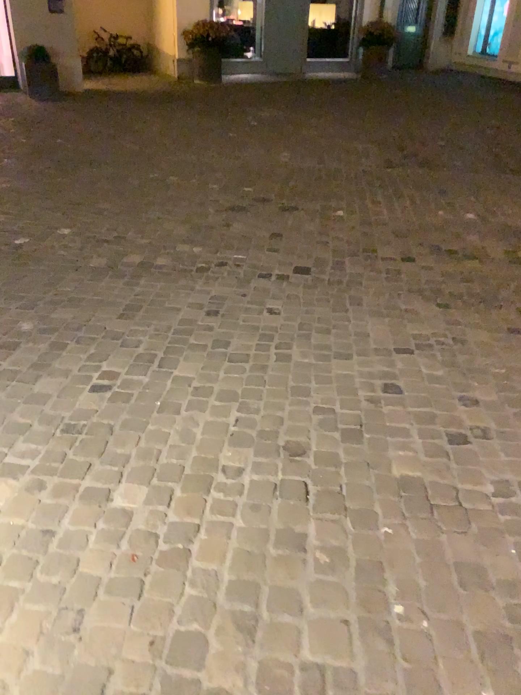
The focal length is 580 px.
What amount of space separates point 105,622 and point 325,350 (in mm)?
1604

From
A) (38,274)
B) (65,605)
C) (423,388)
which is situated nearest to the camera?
(65,605)

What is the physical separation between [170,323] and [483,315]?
5.52ft

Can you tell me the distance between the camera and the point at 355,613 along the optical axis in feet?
4.91

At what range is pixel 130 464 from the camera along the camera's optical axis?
6.47ft

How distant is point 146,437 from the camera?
2107 mm

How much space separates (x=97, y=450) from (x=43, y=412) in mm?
335

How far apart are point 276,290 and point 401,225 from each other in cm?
151

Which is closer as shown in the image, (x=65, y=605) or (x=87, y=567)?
(x=65, y=605)

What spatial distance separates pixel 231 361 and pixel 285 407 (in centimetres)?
42

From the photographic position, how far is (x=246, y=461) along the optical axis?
2.01 meters

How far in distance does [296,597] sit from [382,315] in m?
1.85

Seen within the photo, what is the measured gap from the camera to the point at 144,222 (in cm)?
426

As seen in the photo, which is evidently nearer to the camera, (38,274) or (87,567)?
(87,567)

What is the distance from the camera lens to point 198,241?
3.97 metres

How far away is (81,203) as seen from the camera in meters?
4.59

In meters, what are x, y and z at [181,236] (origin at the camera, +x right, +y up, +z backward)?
(-0.54, 0.73, -4.05)

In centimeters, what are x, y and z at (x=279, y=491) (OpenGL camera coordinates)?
(7, -49, -188)

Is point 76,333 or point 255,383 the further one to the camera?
point 76,333

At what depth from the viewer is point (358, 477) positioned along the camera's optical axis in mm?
1951

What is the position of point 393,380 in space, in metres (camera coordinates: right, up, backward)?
(0.58, -0.17, -2.50)

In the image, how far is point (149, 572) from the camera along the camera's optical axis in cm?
158

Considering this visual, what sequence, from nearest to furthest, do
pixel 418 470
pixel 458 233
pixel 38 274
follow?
pixel 418 470 < pixel 38 274 < pixel 458 233
